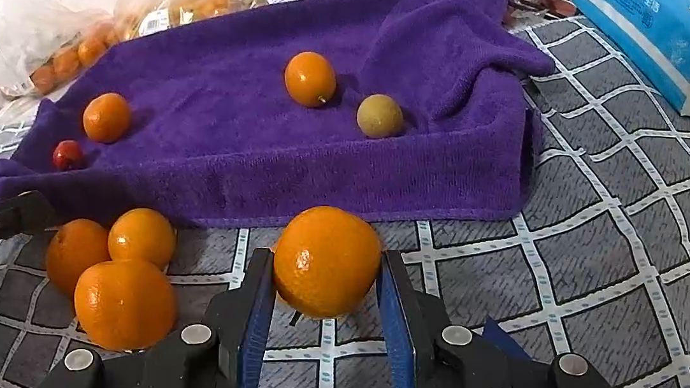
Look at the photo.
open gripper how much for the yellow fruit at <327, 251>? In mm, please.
That'd be about 30 millimeters.
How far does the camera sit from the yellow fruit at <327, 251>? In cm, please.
Looks like 10 centimeters.
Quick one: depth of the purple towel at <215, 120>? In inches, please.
Its depth is about 10 inches.
